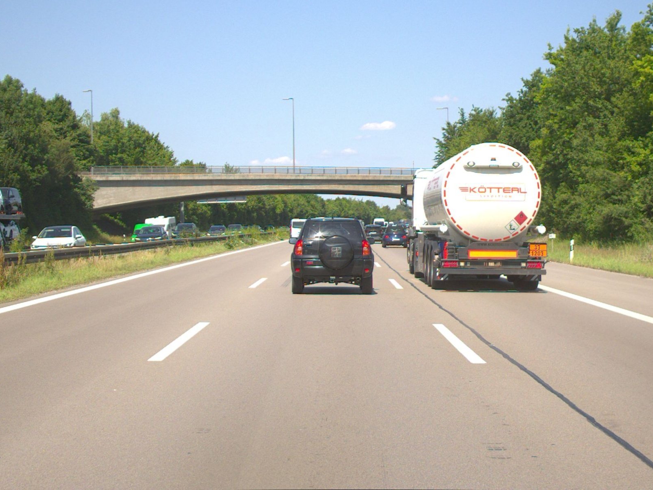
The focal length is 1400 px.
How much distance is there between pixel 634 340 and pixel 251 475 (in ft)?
37.1

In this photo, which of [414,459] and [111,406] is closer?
[414,459]

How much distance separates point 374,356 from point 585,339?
4.11 meters

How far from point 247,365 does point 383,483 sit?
6.78 metres

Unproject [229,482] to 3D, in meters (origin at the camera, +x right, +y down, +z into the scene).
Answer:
(-0.56, 1.38, 8.19)

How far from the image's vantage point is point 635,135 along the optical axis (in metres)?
72.0

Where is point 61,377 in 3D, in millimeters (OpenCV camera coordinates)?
(-2586, 1282, 13688)

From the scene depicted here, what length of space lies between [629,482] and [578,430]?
79.0 inches

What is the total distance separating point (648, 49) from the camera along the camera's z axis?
72361mm

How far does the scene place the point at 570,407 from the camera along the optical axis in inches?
459

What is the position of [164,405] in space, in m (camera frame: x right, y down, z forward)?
(-1.34, 1.32, 11.59)

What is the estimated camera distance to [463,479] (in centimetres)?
834

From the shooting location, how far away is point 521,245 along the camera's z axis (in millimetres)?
31390

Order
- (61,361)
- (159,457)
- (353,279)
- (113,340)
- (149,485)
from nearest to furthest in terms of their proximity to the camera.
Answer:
(149,485)
(159,457)
(61,361)
(113,340)
(353,279)

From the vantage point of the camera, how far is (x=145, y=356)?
15766 mm

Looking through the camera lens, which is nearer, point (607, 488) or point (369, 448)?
point (607, 488)

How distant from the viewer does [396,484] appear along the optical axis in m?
8.20

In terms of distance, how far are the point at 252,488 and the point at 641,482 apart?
2348mm

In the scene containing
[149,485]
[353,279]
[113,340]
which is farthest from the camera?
[353,279]

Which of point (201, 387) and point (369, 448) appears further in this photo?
point (201, 387)

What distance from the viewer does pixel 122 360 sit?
1519cm

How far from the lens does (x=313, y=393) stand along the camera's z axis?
1243cm

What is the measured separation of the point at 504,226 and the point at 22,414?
68.3ft
